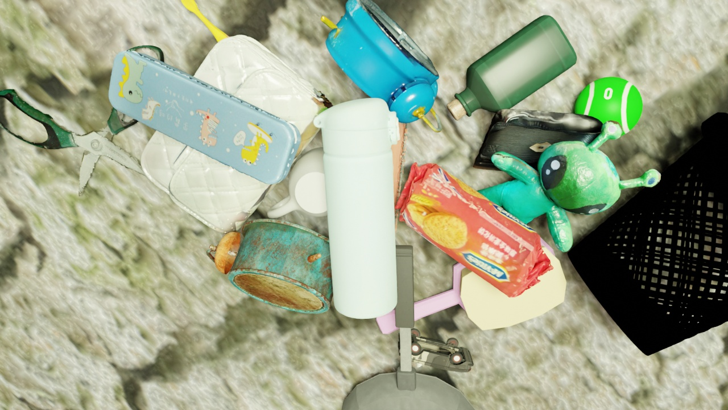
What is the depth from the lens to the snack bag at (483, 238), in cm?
56.1
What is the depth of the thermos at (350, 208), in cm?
50.3
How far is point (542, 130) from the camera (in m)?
0.549
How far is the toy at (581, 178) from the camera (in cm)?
55.0
